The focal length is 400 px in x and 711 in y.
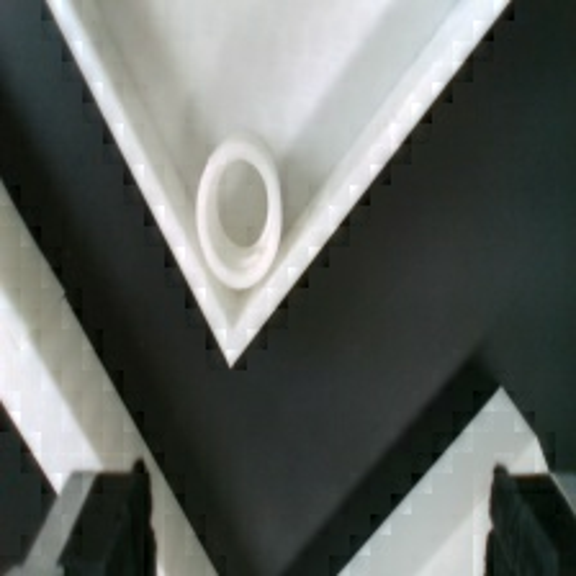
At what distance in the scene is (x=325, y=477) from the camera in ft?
0.685

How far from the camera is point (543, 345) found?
0.203 metres

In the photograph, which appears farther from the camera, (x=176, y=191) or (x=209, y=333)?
(x=209, y=333)

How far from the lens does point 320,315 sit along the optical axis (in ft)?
0.638

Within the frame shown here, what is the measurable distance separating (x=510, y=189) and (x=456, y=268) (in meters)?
0.031

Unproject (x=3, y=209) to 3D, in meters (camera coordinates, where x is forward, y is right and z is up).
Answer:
(0.174, -0.123, 0.018)

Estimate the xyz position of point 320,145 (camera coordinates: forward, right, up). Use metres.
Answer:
(0.179, 0.012, 0.034)

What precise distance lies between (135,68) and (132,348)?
2.86 inches

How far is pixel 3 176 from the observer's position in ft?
0.585

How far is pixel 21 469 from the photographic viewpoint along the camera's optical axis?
20.0 cm

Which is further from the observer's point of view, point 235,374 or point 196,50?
point 235,374

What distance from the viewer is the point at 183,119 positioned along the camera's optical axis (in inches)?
6.89

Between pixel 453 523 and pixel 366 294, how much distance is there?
7.4cm

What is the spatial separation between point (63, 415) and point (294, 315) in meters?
0.101

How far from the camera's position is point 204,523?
211mm

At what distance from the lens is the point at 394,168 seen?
0.184 meters

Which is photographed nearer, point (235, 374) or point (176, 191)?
point (176, 191)

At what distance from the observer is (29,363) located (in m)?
0.162

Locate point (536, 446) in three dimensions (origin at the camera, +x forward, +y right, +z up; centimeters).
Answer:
(19.0, 11.4, -4.3)

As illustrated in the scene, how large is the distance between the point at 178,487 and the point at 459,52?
6.65 inches

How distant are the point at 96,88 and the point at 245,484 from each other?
0.124 meters
